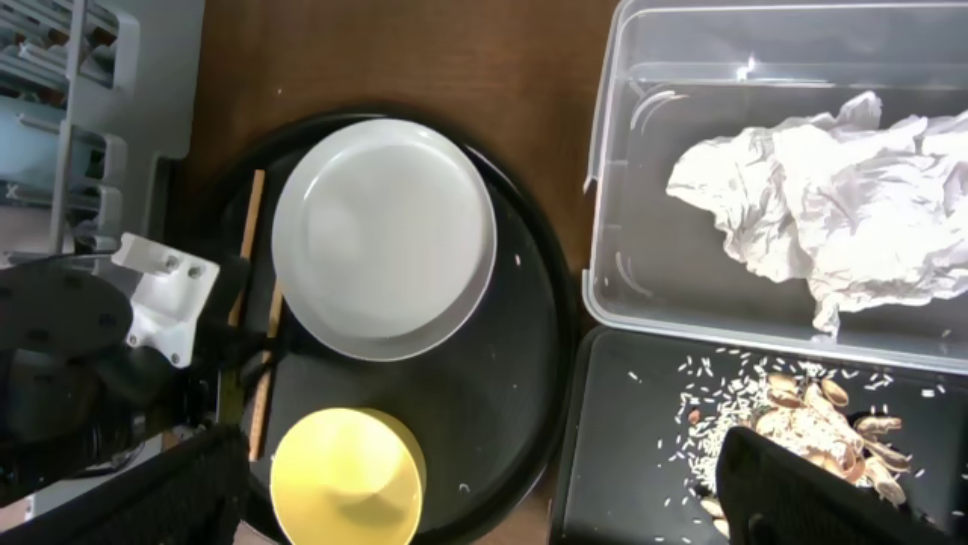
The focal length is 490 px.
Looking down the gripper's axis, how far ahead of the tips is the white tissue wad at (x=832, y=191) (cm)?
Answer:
22.2 centimeters.
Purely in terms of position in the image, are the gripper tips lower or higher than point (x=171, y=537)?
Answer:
Higher.
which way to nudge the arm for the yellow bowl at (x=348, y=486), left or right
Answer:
Left.
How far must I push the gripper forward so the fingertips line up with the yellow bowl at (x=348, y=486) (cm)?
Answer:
21.3 centimeters.
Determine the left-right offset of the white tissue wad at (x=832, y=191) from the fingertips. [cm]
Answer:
21.6 centimeters right.
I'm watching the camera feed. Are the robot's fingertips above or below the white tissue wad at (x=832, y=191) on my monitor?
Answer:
Below.
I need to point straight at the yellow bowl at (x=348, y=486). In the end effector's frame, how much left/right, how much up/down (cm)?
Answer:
10.7 centimeters left, then 25.0 centimeters down.
